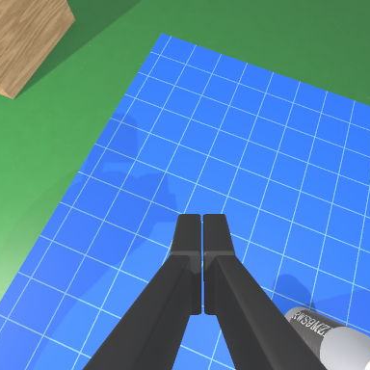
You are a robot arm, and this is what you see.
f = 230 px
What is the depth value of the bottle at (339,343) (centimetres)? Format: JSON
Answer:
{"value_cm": 16.0}
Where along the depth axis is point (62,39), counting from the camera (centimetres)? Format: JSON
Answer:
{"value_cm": 126.9}
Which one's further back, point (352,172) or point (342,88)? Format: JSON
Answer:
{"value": "point (342,88)"}
